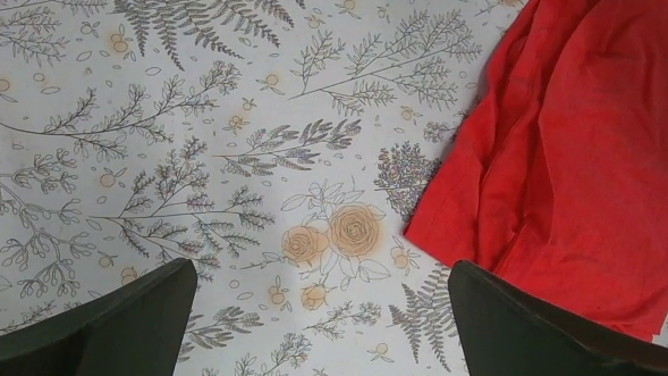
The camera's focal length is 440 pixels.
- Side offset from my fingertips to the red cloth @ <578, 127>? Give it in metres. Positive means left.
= -0.206
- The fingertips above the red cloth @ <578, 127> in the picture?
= no
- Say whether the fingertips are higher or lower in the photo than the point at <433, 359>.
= higher
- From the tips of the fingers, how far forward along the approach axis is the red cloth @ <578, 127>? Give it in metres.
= 0.200
